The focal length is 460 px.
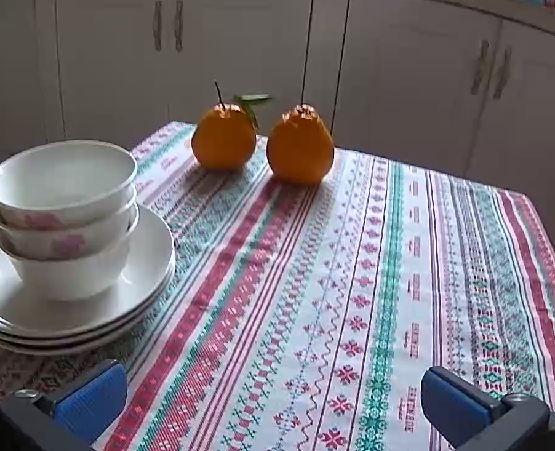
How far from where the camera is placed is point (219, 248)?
0.432 meters

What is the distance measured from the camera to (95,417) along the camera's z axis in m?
0.107

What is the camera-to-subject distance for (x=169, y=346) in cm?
32.4

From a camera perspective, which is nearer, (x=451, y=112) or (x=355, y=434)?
(x=355, y=434)

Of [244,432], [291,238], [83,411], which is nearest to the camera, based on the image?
[83,411]

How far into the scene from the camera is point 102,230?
11.20 inches

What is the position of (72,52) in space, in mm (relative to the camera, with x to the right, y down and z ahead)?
(-610, -529, 1211)

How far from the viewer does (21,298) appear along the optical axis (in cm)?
32.3

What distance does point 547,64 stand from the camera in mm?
976

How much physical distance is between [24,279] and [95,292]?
55 millimetres

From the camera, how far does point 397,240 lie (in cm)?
47.9

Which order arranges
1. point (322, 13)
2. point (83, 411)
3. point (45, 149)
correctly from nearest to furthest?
point (83, 411), point (45, 149), point (322, 13)

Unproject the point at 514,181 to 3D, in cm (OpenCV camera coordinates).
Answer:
(66.0, -13.4, 116.0)

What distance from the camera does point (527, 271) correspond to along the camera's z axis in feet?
1.489

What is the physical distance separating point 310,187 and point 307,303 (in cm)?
20.8

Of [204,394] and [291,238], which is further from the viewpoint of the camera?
[291,238]

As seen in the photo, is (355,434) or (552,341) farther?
(552,341)

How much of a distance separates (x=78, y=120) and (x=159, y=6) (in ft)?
1.507

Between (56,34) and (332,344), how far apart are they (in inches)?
50.68

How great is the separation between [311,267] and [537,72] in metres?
0.958

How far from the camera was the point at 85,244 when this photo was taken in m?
0.280

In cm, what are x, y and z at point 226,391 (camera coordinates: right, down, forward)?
(-3.5, 11.2, 29.6)

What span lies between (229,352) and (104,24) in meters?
1.157
